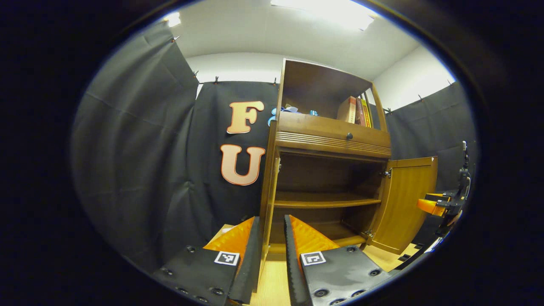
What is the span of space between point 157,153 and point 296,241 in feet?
2.723

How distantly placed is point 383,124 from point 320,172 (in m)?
0.543

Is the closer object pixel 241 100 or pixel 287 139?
pixel 287 139

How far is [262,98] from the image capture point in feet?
3.442

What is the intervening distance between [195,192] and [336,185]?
1.018 meters

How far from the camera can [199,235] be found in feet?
2.551

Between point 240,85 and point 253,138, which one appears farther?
point 240,85

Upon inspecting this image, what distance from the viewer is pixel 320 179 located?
86.7 cm

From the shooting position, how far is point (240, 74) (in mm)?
1156

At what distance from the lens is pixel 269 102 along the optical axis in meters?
1.041

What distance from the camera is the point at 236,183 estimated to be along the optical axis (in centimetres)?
91.6

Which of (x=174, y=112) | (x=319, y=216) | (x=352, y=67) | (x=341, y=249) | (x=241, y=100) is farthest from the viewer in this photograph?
(x=352, y=67)

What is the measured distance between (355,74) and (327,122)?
2.553 meters

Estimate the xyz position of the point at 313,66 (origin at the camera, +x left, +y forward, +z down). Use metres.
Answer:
(-0.253, 0.619, -0.594)

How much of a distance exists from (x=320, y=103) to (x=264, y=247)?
1090 mm

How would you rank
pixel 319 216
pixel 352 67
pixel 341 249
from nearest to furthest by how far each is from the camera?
1. pixel 341 249
2. pixel 319 216
3. pixel 352 67

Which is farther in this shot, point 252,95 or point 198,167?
point 252,95

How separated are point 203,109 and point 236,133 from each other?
1.308 feet

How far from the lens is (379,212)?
1.516ft

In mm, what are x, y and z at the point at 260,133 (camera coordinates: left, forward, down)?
(80, 965, -178)

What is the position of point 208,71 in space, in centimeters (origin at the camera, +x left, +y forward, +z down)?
(96.6, 154.5, -146.2)

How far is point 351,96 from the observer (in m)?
0.697

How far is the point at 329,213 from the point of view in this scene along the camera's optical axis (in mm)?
827
